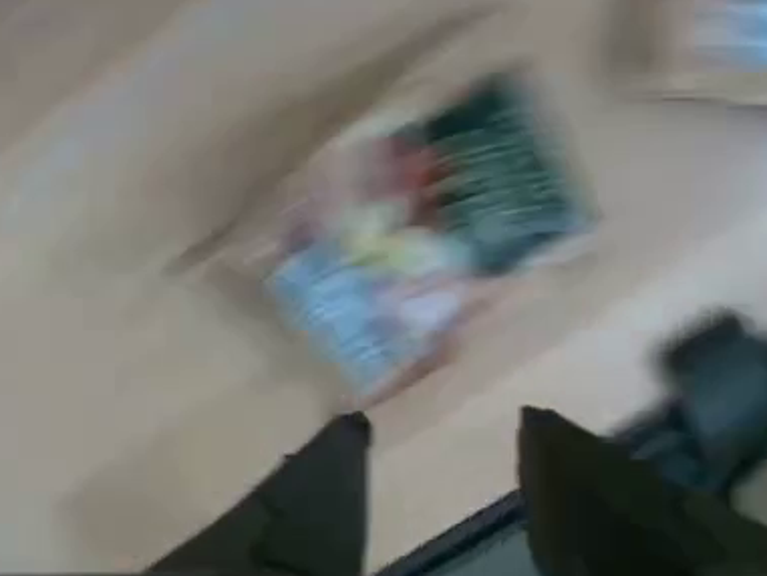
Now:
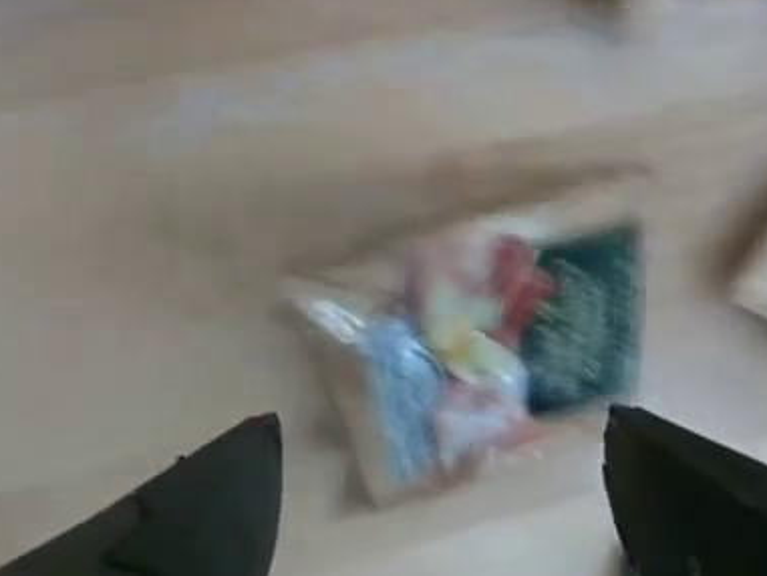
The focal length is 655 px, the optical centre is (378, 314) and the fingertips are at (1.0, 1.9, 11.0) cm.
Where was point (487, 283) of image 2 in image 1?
[377, 184]
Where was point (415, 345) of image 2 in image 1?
[336, 264]
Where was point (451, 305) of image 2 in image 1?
[354, 217]
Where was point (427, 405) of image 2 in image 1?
[381, 307]
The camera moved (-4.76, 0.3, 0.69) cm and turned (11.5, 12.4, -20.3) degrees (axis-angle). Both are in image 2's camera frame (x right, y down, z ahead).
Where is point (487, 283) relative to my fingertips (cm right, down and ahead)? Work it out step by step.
In image 1: (377, 184)
Lens distortion: small
With the camera's turn undone = (377, 184) rotated by (-11.5, -12.4, 20.3) degrees = (259, 296)
Shift in x = 259 − 487 = -228 px
Pixels from centre = 259 − 378 = -119 px
Depth = (focal length × move right − pixels from centre × move ahead) ÷ shift = (655 × (-4.76) − (-119) × 0.69) ÷ (-228) = (-3117.8 − (-82.11)) ÷ (-228) = -3035.69 ÷ (-228) = 13.3 cm
Right of the camera = (x − centre x) × depth ÷ focal length = (487 − 378) × 13.3 ÷ 655 = 2.2 cm
Down from the camera = (y − centre y) × depth ÷ focal length = (283 − 314) × 13.3 ÷ 655 = -0.6 cm
Offset = (right, down, depth) − fingertips = (2.2, -0.6, 13.3) − (1.0, 1.9, 11.0) = (1.2, -2.5, 2.3) cm
If I closed now, would that point be between the fingertips? no
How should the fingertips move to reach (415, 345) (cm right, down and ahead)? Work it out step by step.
In image 1: (336, 264)
Lens distortion: small
With the camera's turn undone = (336, 264) rotated by (-11.5, -12.4, 20.3) degrees = (189, 357)
Shift in x = 189 − 415 = -226 px
Pixels from centre = 189 − 378 = -189 px
Depth = (focal length × move right − pixels from centre × move ahead) ÷ shift = (655 × (-4.76) − (-189) × 0.69) ÷ (-226) = (-3117.8 − (-130.41)) ÷ (-226) = -2987.39 ÷ (-226) = 13.2 cm
Right of the camera = (x − centre x) × depth ÷ focal length = (415 − 378) × 13.2 ÷ 655 = 0.7 cm
Down from the camera = (y − centre y) × depth ÷ focal length = (345 − 314) × 13.2 ÷ 655 = 0.6 cm
Offset = (right, down, depth) − fingertips = (0.7, 0.6, 13.2) − (1.0, 1.9, 11.0) = (-0.3, -1.3, 2.2) cm
If I closed now, would that point be between the fingertips? no
